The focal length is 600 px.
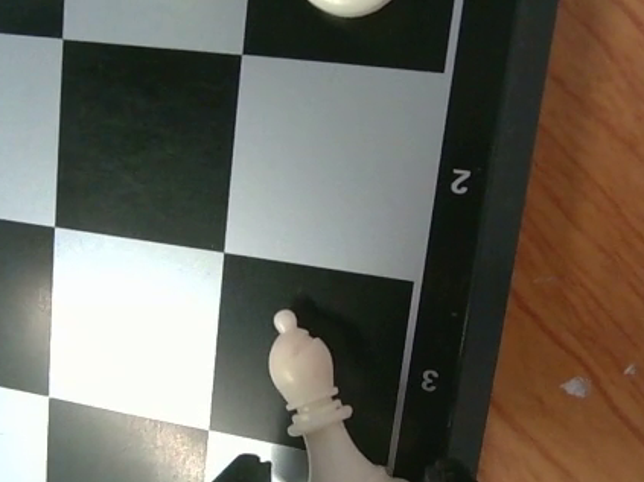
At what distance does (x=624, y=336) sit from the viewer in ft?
0.33

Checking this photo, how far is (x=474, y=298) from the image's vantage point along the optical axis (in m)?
0.09

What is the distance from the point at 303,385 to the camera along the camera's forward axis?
0.09 meters

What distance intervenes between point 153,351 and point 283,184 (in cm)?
3.8

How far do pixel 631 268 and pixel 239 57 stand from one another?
74mm

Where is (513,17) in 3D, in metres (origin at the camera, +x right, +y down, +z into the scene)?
(0.028, -0.032, 0.086)

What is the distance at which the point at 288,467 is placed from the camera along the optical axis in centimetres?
10.1

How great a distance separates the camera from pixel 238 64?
0.315 ft

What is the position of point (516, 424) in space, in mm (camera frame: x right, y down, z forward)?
(36, 34, 107)

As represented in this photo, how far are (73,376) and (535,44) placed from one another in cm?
9.5

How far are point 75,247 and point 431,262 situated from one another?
6.1 centimetres

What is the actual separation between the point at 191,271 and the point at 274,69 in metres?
0.04

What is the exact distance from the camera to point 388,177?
0.09 meters

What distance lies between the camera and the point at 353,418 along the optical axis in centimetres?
9.7

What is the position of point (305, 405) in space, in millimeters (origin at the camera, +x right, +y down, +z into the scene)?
(-3, 26, 92)

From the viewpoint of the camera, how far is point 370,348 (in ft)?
0.31

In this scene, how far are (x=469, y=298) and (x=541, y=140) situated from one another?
3.2cm

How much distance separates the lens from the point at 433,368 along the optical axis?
0.307 ft
